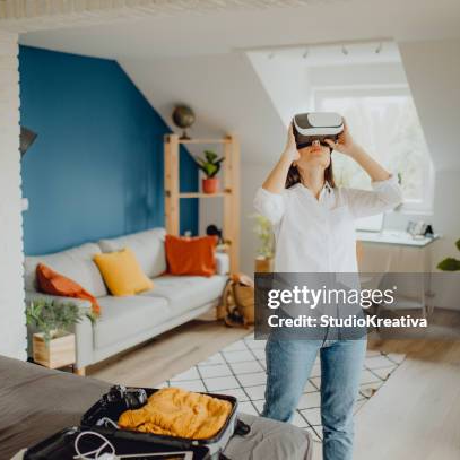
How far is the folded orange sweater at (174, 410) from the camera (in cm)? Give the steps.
Opposite edges: (121, 413), (222, 427)
Physical span ≈ 32.8 cm
Span in pixels = √((222 − 121)² + (427 − 413)²) = 102 px
Focal length ≈ 640 px
Depth = focal length × physical span / span in pixels = 640 × 32.8 / 102 = 205.8 cm
